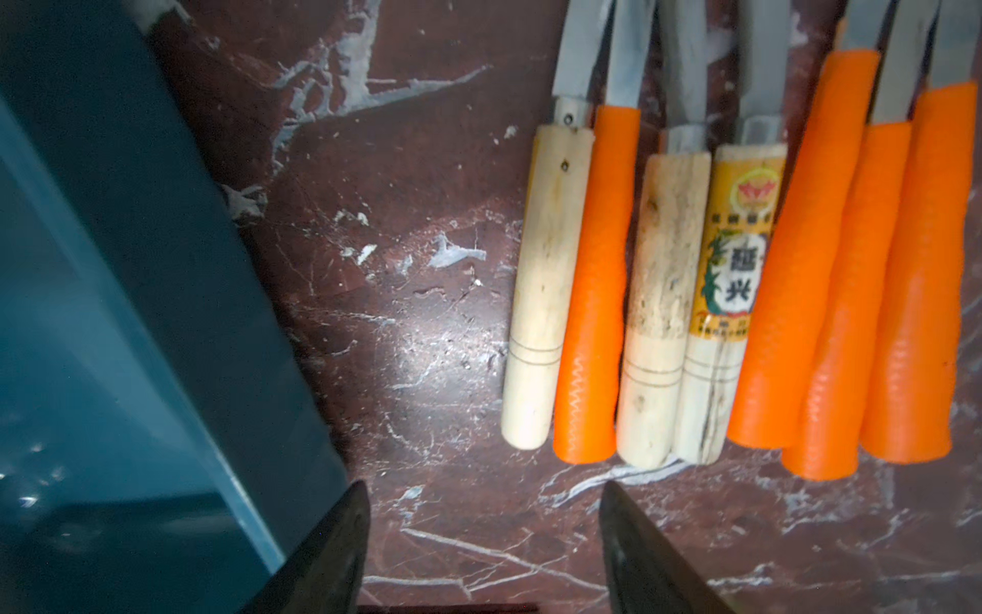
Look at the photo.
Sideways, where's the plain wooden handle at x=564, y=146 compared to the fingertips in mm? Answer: Right by 26 millimetres
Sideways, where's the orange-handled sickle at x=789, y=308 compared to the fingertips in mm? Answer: Right by 119 millimetres
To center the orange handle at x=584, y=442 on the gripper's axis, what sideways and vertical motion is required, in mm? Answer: Right by 47 millimetres, down by 40 millimetres
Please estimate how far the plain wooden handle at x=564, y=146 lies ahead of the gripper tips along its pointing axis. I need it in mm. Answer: 65 millimetres
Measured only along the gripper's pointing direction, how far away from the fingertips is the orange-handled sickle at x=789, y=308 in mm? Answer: 58 millimetres
